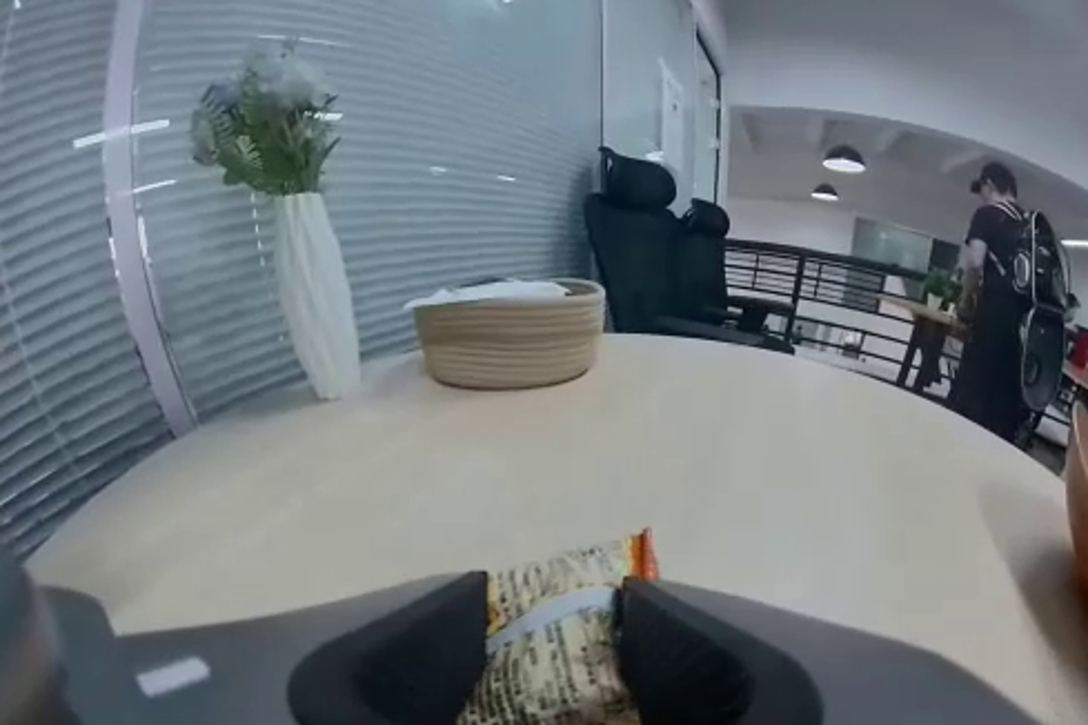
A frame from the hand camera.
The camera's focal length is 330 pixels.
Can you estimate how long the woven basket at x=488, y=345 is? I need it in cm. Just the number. 19
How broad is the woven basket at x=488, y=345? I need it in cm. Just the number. 8
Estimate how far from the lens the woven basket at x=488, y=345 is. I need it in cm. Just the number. 31
